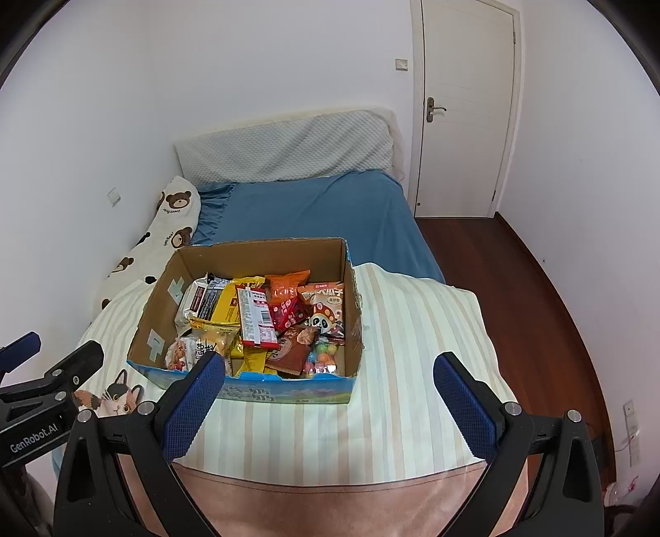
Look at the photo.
> Relative to the camera, is pixel (483, 166) farther off than pixel (398, 70)? True or false?
true
> Compute the depth of pixel (503, 167) in camera coordinates. Roughly is fine. Tell me briefly.
I'd estimate 6 feet.
> Find which of pixel (339, 469) and pixel (519, 314) lies farther from the camera. Tell me briefly.
That would be pixel (519, 314).
> Is pixel (427, 295) less than 1 foot out from the lens? True or false?
false
